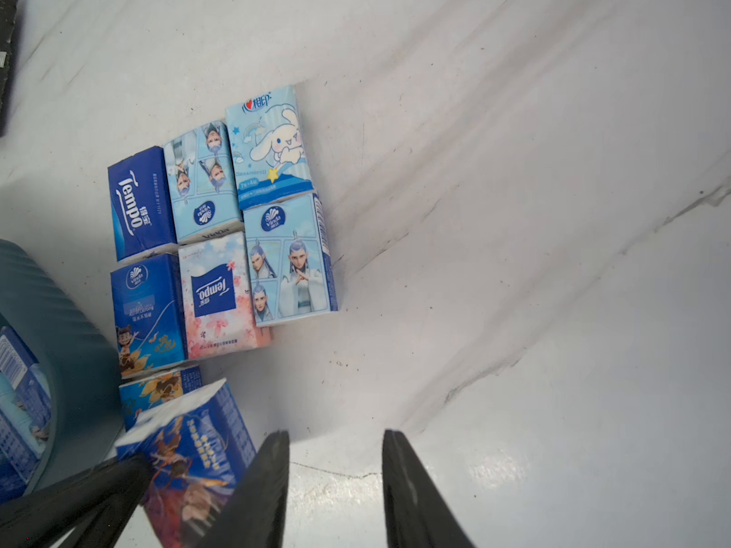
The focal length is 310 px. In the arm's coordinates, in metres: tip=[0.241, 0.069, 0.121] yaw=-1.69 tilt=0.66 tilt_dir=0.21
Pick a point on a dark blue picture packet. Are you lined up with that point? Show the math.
Dark blue picture packet: at (193, 450)
Where the gripper would land if lowered vertically: (376, 384)
Error right in the picture: about -0.069 m
Error up in the picture: about -0.014 m
Picture right, in the arm's axes = (cos(yaw), sin(yaw)) = (cos(-1.69), sin(-1.69)) = (-0.119, -0.993)
Picture up, in the arm's axes = (-sin(yaw), cos(yaw)) = (0.993, -0.119)
Move = error right * picture right + error up * picture up = -0.069 * (-0.119, -0.993) + (-0.014) * (0.993, -0.119) = (-0.006, 0.070) m
Target = tip + move = (0.241, 0.069) + (-0.006, 0.070) = (0.235, 0.139) m
Distance to move = sqrt((-0.006)^2 + 0.070^2) = 0.070 m
Lined up (within 0.02 m)? 0.070 >= 0.02, so no
